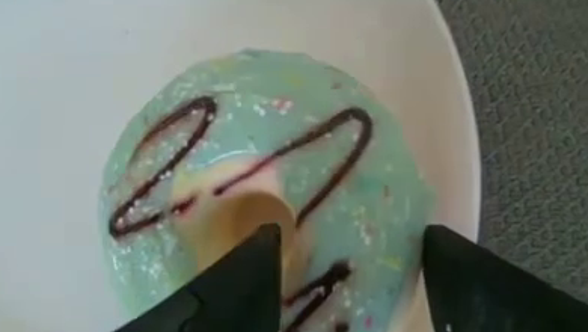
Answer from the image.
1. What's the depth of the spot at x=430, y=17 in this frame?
Roughly 5.0 in
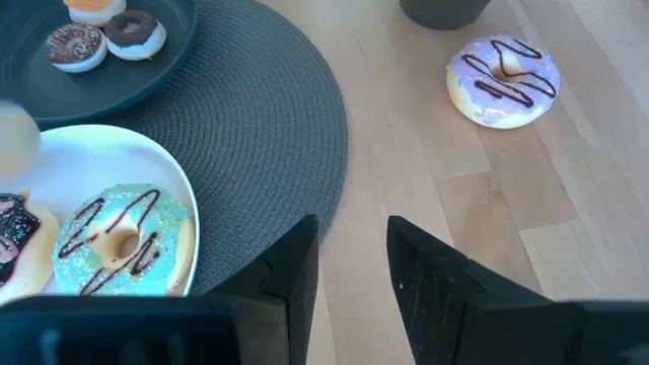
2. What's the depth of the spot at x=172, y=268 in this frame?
Roughly 7.8 in
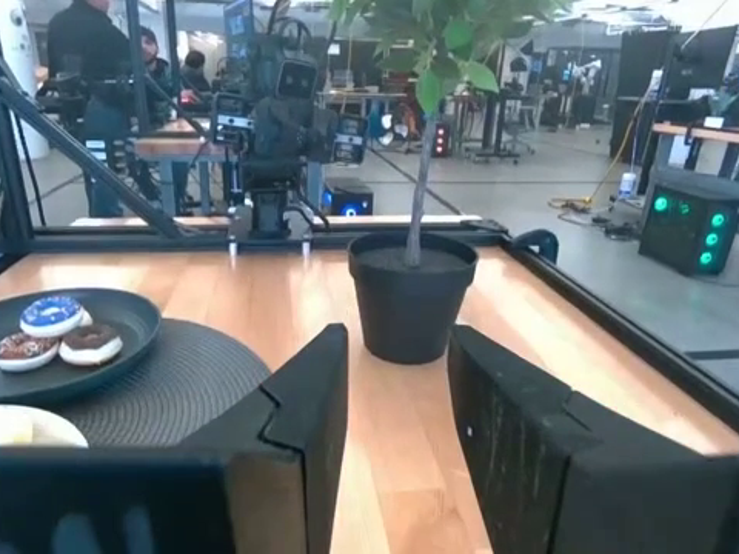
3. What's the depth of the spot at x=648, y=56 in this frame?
Roughly 129.1 in
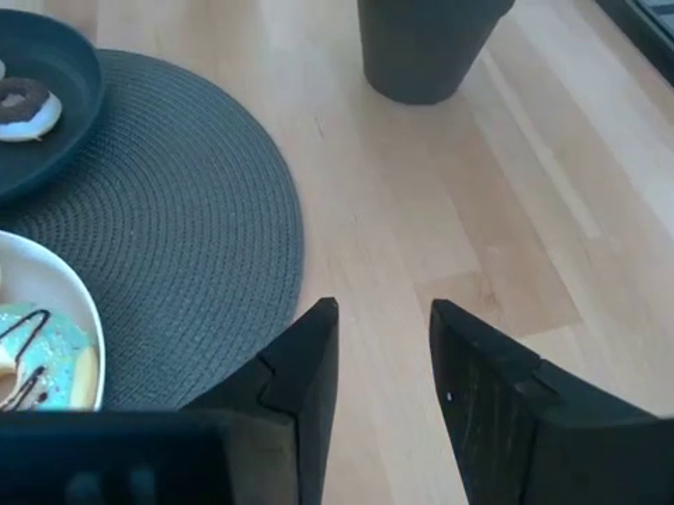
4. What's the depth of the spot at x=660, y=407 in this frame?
Roughly 9.6 in
